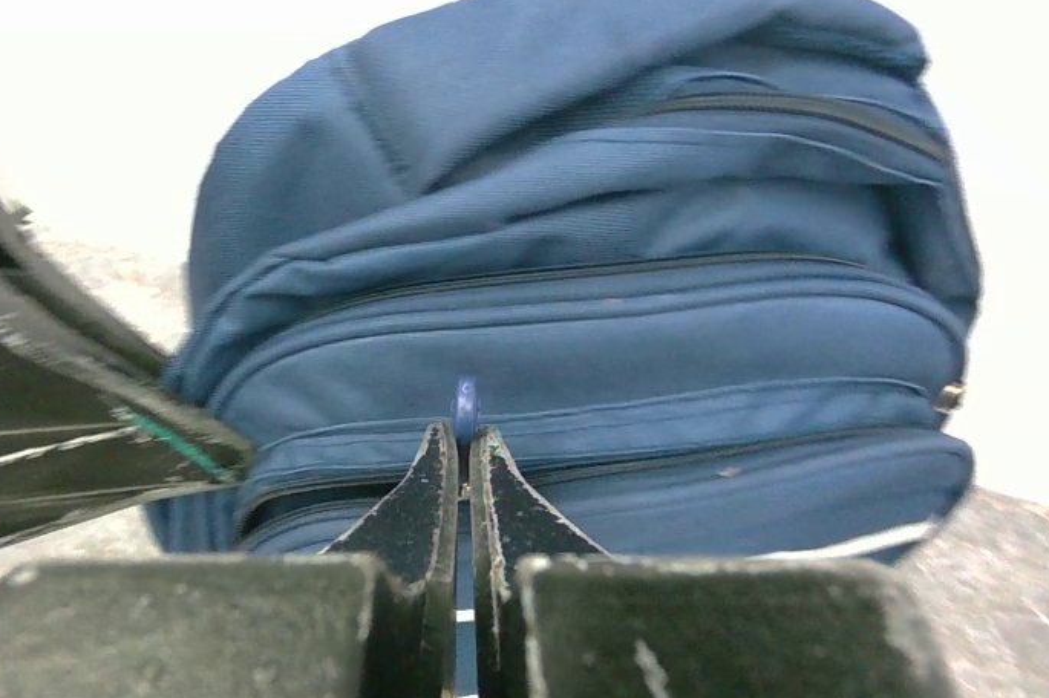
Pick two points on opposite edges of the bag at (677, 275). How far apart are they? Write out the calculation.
Real size ≈ 25.0 cm
Opposite edges: (189, 269), (979, 279)
Size in pixels = √((979 − 189)² + (279 − 269)²) = 790 px
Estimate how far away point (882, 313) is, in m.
0.18
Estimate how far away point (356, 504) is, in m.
0.18
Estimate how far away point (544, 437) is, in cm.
17.4
